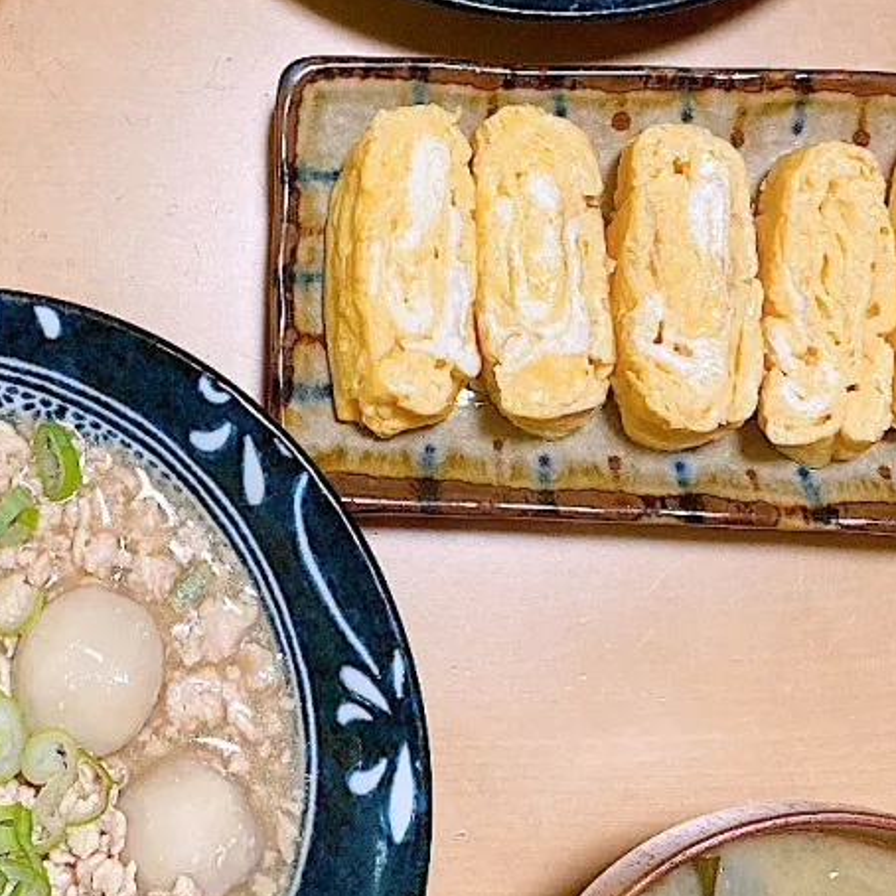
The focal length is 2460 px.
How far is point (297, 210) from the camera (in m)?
0.551
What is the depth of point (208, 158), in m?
0.572
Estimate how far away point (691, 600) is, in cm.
55.0
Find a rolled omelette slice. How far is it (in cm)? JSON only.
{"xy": [401, 273], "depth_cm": 52.8}
